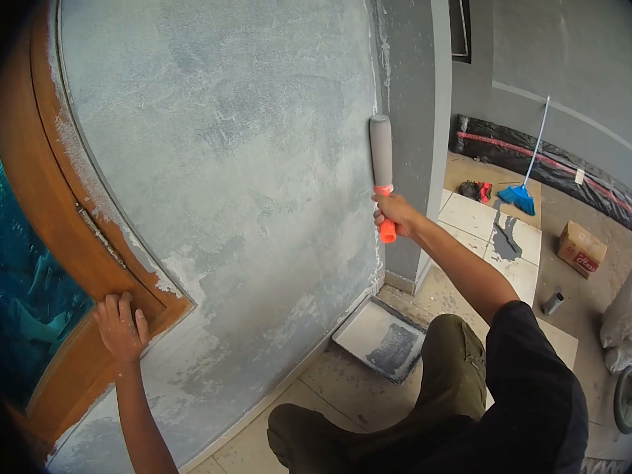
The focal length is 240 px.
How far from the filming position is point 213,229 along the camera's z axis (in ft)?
1.363

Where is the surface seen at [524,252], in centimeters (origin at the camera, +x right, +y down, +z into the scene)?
(129.0, 10.3, 109.1)

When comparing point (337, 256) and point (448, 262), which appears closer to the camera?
point (448, 262)

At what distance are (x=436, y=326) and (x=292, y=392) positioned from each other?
0.647 meters

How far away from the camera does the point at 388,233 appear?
459 mm

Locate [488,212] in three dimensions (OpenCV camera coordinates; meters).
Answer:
(1.210, -0.174, 1.393)

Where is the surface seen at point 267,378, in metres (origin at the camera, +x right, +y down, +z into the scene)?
(-0.182, 0.504, 0.755)

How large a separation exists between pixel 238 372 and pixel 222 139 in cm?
63.1

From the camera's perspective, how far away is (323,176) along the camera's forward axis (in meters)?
0.571

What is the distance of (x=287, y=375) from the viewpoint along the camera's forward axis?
32.87 inches

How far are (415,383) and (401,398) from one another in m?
0.086

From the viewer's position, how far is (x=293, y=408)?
636 mm

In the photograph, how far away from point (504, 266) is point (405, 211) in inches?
43.89

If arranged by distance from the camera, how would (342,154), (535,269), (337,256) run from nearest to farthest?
(342,154) → (337,256) → (535,269)

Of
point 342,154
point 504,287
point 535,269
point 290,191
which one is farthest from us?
point 535,269

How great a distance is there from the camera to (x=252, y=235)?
487mm

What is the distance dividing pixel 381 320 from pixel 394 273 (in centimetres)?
22.5

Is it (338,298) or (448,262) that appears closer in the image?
(448,262)

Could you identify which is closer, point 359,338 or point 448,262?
point 448,262

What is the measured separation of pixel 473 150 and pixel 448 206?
0.954 metres

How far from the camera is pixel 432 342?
0.611 m

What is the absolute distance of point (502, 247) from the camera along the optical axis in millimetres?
1152

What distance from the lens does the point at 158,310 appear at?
0.372 meters
